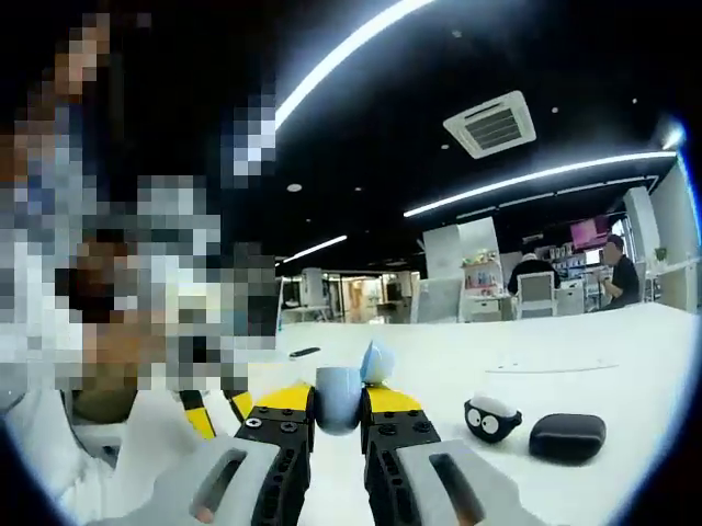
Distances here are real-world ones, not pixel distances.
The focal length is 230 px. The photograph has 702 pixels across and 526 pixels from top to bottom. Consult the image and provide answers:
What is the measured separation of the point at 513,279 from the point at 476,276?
146.3 centimetres

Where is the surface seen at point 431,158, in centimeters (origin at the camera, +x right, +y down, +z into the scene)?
(117.0, -155.1, 256.8)

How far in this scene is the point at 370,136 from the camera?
88.15 inches

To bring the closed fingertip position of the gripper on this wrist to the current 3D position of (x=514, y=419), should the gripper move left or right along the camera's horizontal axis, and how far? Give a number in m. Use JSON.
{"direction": "right", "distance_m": 0.155}

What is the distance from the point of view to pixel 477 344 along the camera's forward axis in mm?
566

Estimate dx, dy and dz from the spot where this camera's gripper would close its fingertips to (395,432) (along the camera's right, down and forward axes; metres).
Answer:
(0.007, -0.002, -0.062)

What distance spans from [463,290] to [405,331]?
0.84 metres

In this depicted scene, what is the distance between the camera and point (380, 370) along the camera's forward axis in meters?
0.10

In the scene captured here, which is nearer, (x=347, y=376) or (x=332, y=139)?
(x=347, y=376)

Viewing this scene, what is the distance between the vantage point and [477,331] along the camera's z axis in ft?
2.44

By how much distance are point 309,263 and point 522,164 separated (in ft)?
15.85

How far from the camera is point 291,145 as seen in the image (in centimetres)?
232.9

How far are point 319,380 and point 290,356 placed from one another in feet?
2.02

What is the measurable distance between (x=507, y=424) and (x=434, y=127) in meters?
2.69

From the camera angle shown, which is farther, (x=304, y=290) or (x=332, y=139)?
(x=304, y=290)

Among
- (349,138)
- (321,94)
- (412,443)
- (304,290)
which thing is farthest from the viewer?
(304,290)

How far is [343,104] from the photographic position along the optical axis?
175.5cm

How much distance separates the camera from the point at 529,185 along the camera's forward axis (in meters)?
3.01

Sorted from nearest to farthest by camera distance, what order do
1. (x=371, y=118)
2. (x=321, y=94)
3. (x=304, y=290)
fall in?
(x=321, y=94)
(x=371, y=118)
(x=304, y=290)

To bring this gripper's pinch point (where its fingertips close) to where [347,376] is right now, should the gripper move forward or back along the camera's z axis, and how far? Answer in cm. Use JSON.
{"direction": "back", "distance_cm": 2.9}

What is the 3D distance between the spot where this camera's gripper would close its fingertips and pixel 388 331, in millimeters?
964

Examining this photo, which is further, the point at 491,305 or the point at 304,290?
the point at 304,290

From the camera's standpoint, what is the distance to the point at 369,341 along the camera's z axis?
2.818 feet

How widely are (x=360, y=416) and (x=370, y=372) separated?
23 millimetres

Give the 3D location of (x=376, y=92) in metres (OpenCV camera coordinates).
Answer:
(0.319, -1.678, 1.591)

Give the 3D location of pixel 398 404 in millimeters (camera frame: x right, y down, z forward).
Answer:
(24, 53, 84)

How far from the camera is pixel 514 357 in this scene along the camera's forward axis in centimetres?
38.5
